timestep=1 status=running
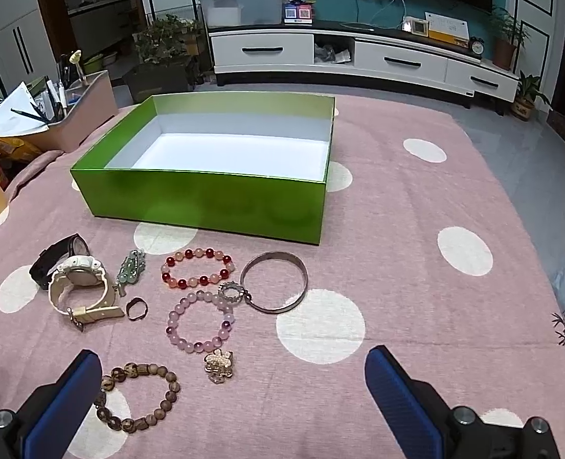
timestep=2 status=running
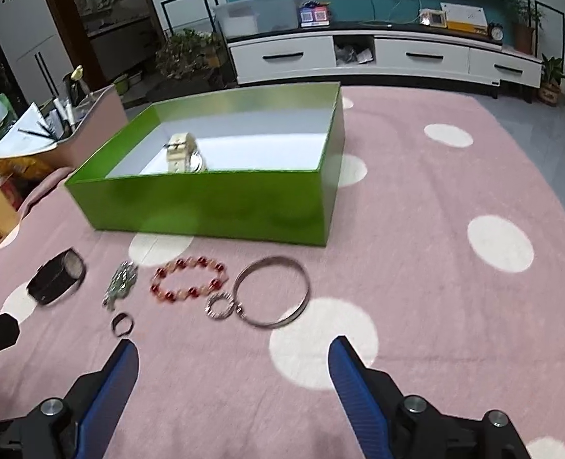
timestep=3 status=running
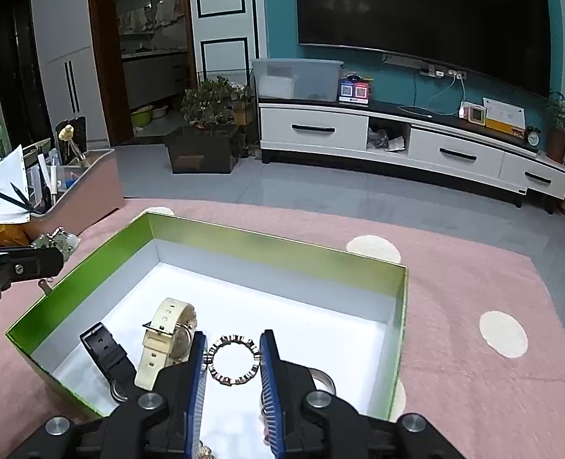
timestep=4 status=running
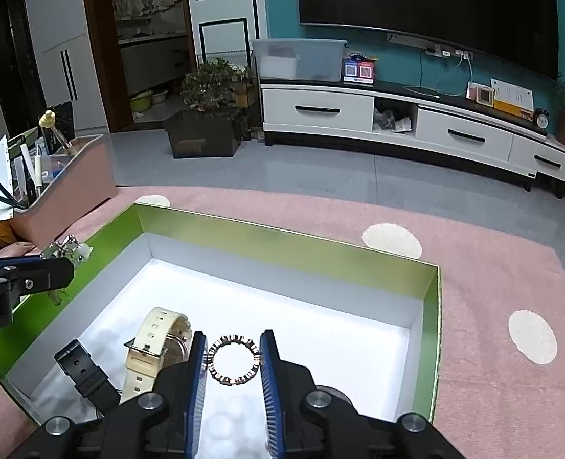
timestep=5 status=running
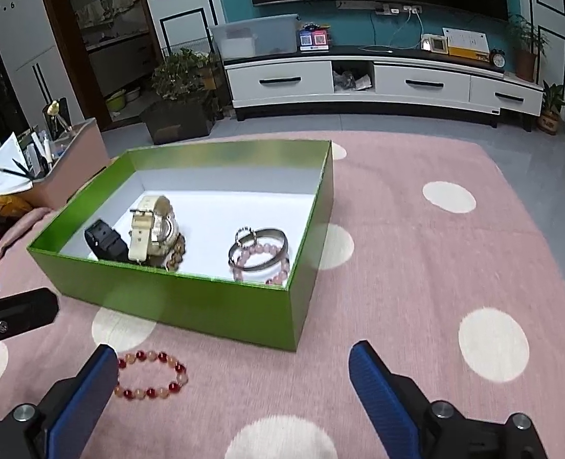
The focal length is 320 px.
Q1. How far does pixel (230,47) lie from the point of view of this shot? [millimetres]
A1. About 1576 mm

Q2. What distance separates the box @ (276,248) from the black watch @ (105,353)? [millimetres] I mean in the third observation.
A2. About 174 mm

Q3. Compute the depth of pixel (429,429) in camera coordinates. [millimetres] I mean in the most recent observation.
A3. About 64 mm

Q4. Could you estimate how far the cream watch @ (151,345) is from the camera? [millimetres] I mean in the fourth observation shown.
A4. About 166 mm

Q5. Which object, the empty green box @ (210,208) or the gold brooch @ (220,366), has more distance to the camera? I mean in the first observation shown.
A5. The empty green box

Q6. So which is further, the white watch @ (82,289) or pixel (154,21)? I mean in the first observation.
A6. Pixel (154,21)

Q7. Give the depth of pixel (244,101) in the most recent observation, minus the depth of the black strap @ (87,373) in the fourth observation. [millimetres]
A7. 1630 mm

